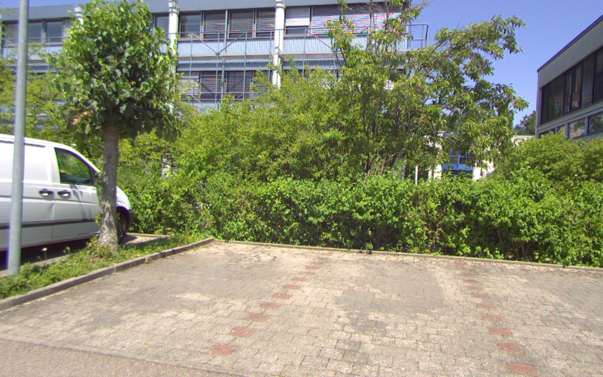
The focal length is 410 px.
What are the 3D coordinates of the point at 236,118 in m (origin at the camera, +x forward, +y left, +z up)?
(10.35, 1.66, 1.71)

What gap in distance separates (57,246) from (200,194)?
292 cm

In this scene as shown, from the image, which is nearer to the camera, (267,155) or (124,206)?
(124,206)

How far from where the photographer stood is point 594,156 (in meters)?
13.0

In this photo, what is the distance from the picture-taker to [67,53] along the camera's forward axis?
589cm

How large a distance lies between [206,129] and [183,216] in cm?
236

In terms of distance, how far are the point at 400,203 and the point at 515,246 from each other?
240 cm

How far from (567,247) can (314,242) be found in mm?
4670

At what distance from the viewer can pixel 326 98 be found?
31.2 ft

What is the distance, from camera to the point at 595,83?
20058 millimetres

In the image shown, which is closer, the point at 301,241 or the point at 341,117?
the point at 301,241

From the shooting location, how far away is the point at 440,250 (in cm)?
804

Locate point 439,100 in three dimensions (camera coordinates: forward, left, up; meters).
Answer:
(10.93, -3.77, 2.31)

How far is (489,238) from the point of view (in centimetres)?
783

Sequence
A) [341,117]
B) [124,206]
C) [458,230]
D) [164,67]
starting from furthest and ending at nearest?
[341,117] → [124,206] → [458,230] → [164,67]

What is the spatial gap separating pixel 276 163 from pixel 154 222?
3.08 meters

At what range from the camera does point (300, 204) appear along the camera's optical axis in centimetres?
843

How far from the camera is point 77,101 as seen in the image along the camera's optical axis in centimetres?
573

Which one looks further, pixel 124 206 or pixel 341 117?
pixel 341 117

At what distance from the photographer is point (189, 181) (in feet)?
31.1

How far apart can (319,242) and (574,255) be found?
15.3ft

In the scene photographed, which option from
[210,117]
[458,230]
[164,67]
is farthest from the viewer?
[210,117]

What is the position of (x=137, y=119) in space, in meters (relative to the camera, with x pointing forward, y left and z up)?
(6.21, 2.49, 1.01)
